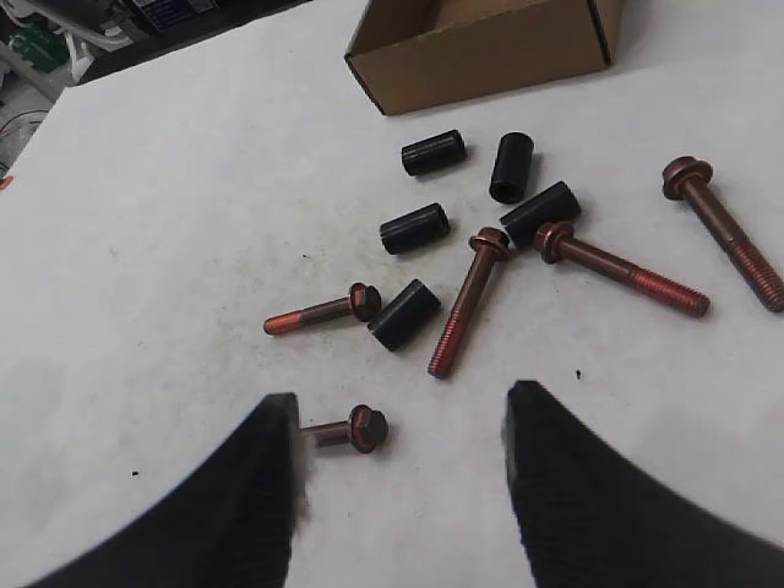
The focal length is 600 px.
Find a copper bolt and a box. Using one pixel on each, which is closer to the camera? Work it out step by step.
Copper bolt: at (556, 241), depth ~ 25.7 cm
Box: at (420, 54), depth ~ 34.2 cm
Depths: 25.7 < 34.2
Closer: copper bolt
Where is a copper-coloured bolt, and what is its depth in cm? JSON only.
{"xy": [365, 429], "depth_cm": 25.0}
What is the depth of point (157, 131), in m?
0.56
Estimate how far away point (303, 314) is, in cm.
31.0
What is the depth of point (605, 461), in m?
0.09
